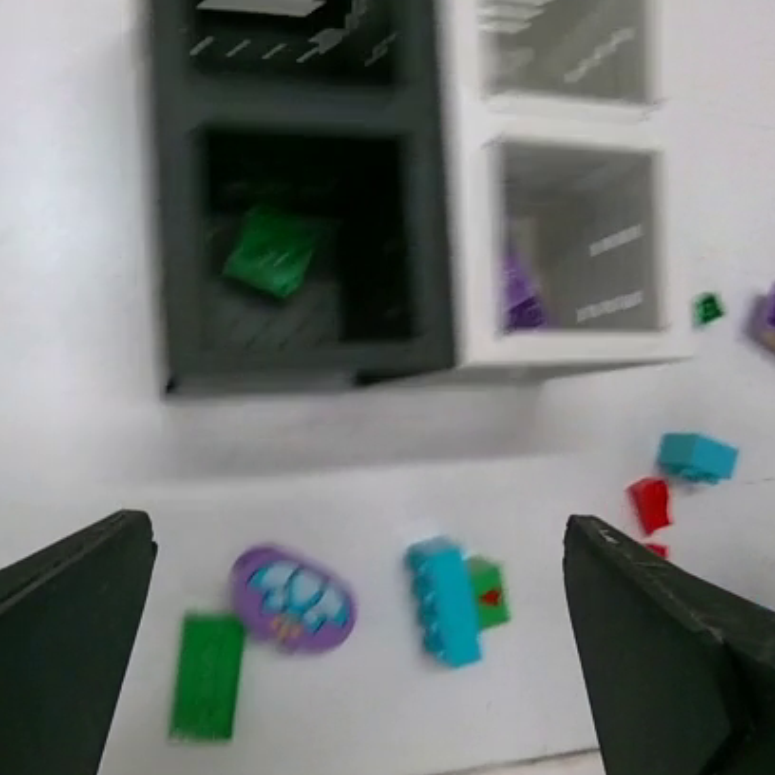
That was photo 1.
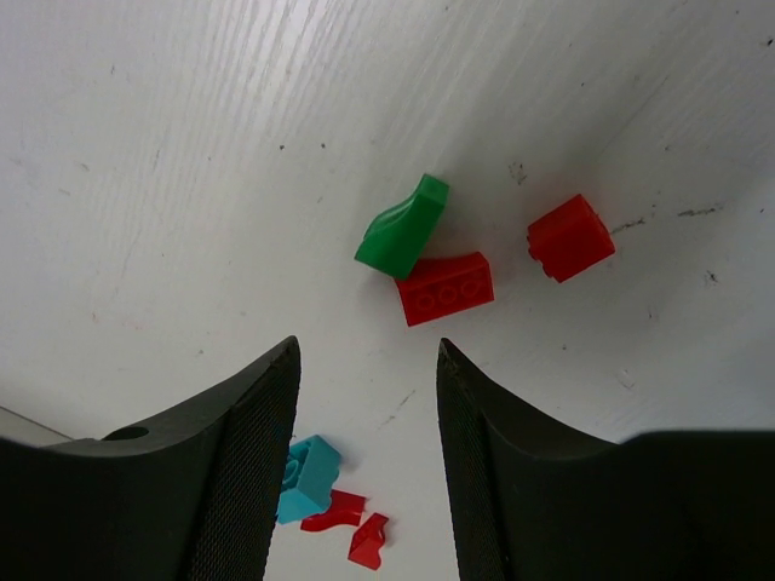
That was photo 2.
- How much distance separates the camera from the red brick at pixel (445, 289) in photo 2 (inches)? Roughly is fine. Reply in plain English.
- The depth is 6in.
